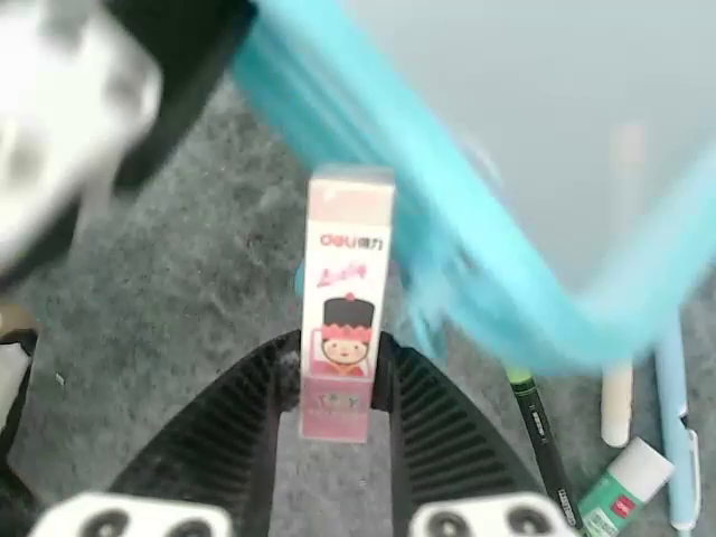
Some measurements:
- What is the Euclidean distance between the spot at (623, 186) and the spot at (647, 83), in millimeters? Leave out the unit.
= 42
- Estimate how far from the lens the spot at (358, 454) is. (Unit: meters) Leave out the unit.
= 0.233
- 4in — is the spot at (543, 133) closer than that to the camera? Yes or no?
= no
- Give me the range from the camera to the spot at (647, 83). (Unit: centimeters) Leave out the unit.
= 20.9
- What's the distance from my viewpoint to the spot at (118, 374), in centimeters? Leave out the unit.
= 21.9
